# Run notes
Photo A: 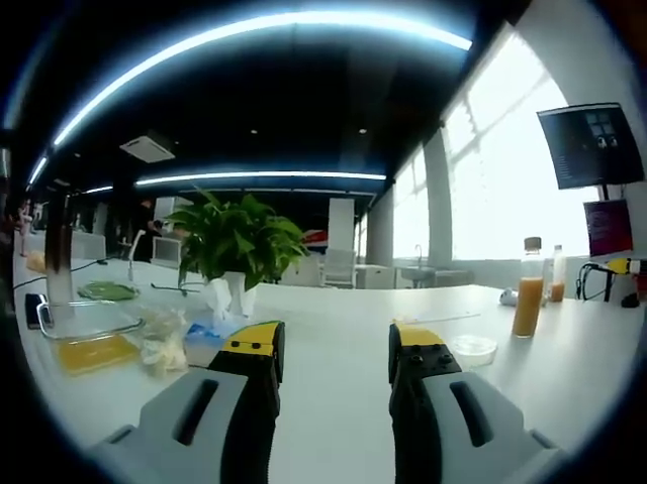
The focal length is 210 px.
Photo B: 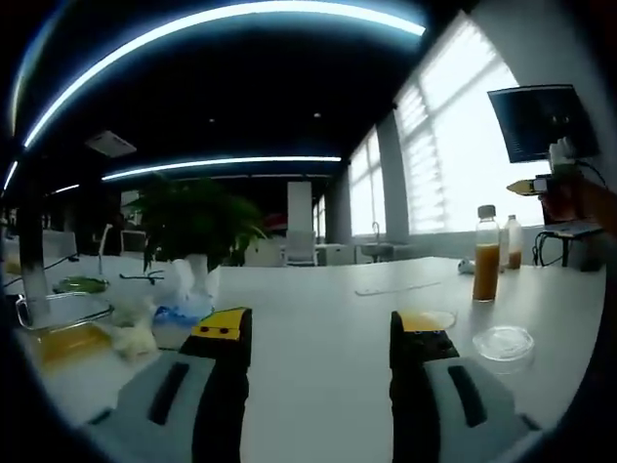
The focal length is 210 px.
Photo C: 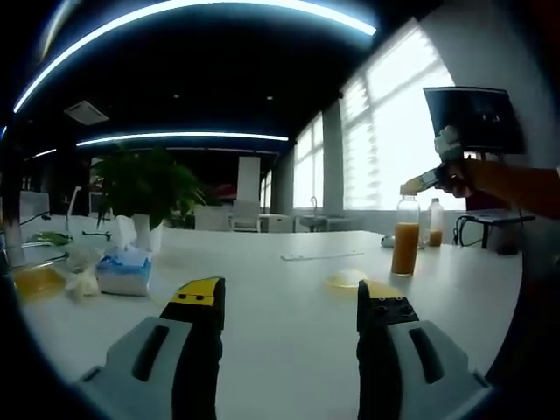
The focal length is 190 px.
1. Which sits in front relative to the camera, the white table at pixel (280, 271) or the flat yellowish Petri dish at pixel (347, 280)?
flat yellowish Petri dish
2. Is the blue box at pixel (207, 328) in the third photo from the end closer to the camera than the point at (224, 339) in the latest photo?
no
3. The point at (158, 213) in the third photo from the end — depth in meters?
4.11
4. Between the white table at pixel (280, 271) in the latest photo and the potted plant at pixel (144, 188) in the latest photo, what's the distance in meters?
0.39
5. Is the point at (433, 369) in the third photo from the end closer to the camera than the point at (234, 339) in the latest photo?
yes
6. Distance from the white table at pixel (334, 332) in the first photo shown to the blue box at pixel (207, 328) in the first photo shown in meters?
0.29
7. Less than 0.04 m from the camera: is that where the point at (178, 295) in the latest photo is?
no
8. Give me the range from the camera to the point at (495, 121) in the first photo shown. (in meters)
1.27
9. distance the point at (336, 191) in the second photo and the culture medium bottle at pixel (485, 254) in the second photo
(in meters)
5.15
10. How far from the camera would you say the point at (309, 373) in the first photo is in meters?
0.26
